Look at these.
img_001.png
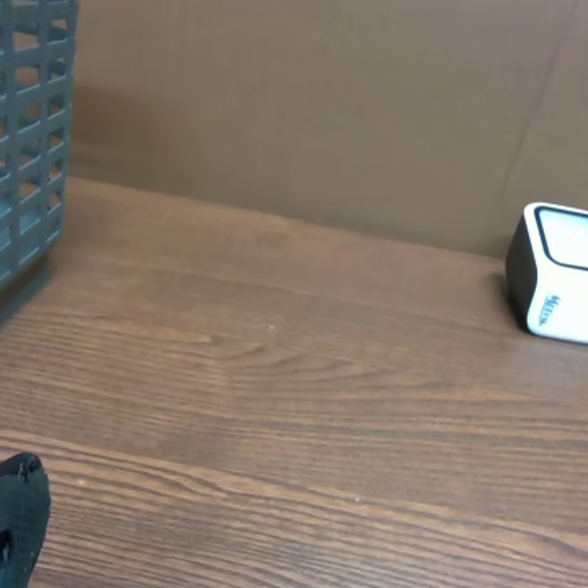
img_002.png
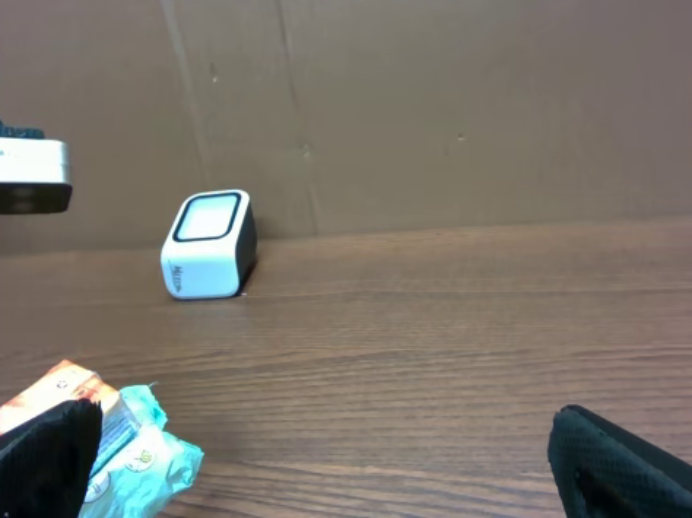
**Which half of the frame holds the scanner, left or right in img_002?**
left

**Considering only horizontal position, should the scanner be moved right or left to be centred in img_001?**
left

